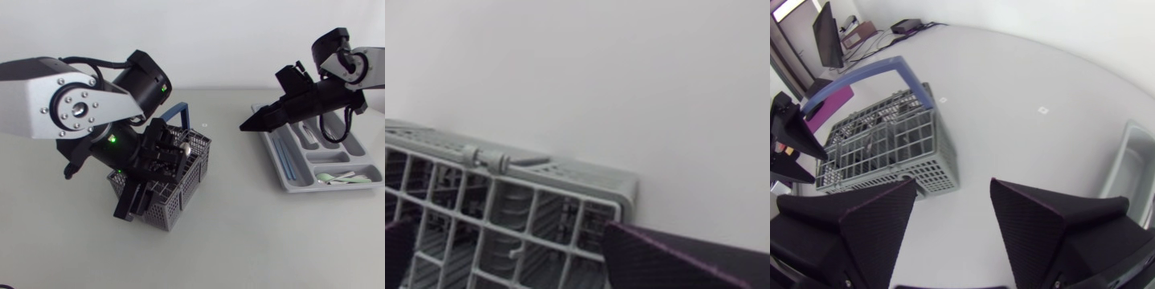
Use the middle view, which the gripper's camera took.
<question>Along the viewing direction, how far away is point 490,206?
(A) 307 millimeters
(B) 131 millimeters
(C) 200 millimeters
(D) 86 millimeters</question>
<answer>B</answer>
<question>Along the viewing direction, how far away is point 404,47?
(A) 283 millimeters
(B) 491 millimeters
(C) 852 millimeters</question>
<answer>A</answer>
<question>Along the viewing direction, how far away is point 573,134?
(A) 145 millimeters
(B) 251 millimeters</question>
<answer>B</answer>
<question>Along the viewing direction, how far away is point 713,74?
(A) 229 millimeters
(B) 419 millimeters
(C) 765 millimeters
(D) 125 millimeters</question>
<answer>A</answer>
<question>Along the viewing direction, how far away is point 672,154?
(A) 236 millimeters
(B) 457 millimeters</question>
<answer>A</answer>
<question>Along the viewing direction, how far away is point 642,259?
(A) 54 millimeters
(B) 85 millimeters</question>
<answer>B</answer>
